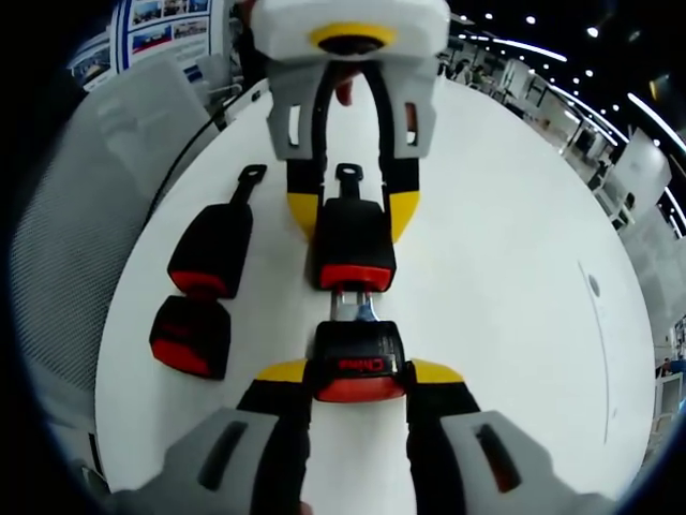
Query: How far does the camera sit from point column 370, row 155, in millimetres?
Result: Point column 370, row 155 sits about 260 mm away.
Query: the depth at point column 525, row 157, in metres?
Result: 0.410 m or so.
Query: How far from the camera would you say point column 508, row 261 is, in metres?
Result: Somewhere near 0.193 m.
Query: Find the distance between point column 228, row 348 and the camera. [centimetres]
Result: Somewhere near 12.0 cm.
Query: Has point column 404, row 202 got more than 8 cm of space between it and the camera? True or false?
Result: True.
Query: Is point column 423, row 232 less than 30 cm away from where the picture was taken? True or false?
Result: True.
